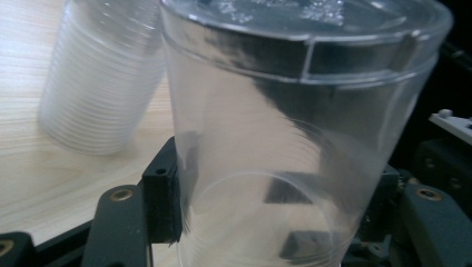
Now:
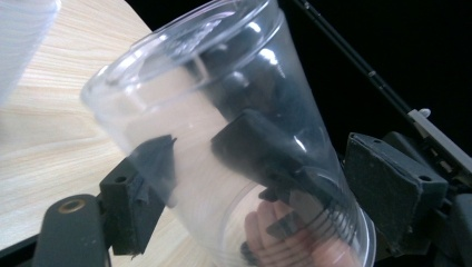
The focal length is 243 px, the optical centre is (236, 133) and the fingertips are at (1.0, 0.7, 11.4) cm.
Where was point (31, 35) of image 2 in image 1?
[154, 78]
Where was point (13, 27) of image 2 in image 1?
[147, 73]
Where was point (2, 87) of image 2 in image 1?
[136, 119]
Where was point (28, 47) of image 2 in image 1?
[152, 87]
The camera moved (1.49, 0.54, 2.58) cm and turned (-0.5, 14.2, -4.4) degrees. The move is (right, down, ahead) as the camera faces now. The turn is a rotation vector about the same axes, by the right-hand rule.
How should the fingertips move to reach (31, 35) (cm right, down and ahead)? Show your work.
Match in image 1: (154, 78)
Lens distortion: small
Corrected for the turn = (154, 78) rotated by (0.5, -14.2, 4.4) degrees = (84, 59)
Disparity in x = 84 - 31 = 53 px
Pixels from centre = 84 - 236 = -152 px
Depth = (focal length × move right - pixels from centre × move ahead) / disparity = (243 × 1.49 - (-152) × 2.58) / 53 = (362.07 - (-392.16)) / 53 = 754.23 / 53 = 14.2 cm
Right of the camera = (x - centre x) × depth / focal length = (31 - 236) × 14.2 / 243 = -12.0 cm
Down from the camera = (y - centre y) × depth / focal length = (35 - 133) × 14.2 / 243 = -5.7 cm
From the fingertips = (right, down, depth) - fingertips = (-12.0, -5.7, 14.2) - (1.0, 0.7, 11.4) = (-13.0, -6.4, 2.8) cm
Between the fingers? no
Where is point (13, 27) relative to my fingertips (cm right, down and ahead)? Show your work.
Match in image 1: (147, 73)
Lens distortion: small
Corrected for the turn = (147, 73) rotated by (0.5, -14.2, 4.4) degrees = (76, 52)
Disparity in x = 76 - 13 = 63 px
Pixels from centre = 76 - 236 = -160 px
Depth = (focal length × move right - pixels from centre × move ahead) / disparity = (243 × 1.49 - (-160) × 2.58) / 63 = (362.07 - (-412.8)) / 63 = 774.87 / 63 = 12.3 cm
Right of the camera = (x - centre x) × depth / focal length = (13 - 236) × 12.3 / 243 = -11.3 cm
Down from the camera = (y - centre y) × depth / focal length = (27 - 133) × 12.3 / 243 = -5.4 cm
From the fingertips = (right, down, depth) - fingertips = (-11.3, -5.4, 12.3) - (1.0, 0.7, 11.4) = (-12.3, -6.1, 0.9) cm
Between the fingers? no
